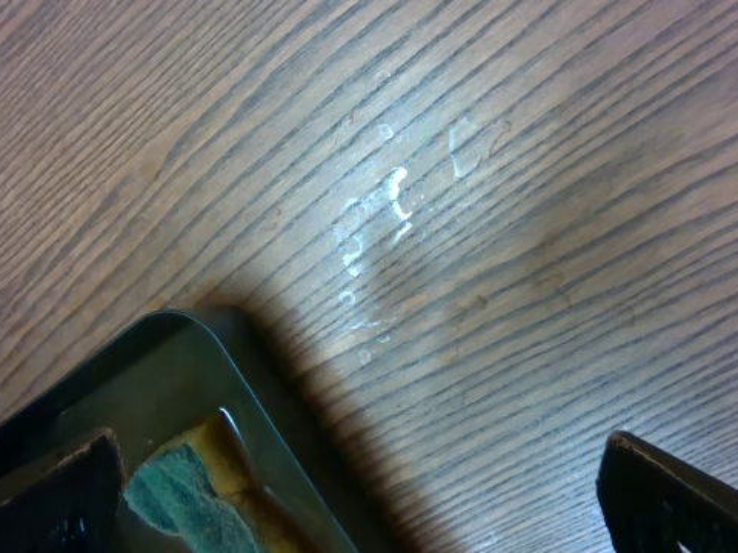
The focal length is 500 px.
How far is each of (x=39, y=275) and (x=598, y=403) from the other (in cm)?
27.1

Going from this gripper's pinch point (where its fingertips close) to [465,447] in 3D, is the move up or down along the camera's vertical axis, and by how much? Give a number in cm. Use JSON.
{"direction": "down", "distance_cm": 4.1}

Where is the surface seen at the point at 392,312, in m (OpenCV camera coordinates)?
(0.010, 0.015, 0.216)

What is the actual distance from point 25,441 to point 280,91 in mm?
229

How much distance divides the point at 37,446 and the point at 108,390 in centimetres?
6.0

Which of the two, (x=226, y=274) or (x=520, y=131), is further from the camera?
(x=226, y=274)

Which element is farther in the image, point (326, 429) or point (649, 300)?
point (326, 429)

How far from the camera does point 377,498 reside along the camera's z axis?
0.763ft

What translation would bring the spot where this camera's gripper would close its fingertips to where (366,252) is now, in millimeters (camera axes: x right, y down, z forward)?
(1, -45, 119)

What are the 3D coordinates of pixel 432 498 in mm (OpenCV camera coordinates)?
(29, 101, 227)

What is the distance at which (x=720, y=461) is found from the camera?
199mm

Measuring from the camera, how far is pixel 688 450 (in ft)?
0.659

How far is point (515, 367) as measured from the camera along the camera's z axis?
0.686ft

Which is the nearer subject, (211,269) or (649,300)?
(649,300)

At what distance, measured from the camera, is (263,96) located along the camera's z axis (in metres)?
0.211

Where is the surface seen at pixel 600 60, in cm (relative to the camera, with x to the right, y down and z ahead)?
(8.5, -8.0, 18.4)

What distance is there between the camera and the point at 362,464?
23.1 cm

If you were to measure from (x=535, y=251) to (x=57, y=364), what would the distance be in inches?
9.59

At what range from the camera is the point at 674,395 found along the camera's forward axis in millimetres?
198

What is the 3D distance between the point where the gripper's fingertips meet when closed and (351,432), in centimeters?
14.0

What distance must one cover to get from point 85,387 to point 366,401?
141mm

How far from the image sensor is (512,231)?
20.0 centimetres

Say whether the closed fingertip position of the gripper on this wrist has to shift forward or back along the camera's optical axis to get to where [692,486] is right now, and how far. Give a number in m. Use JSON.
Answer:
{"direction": "back", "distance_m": 0.024}

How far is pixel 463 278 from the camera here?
0.681ft

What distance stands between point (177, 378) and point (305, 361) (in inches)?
2.61
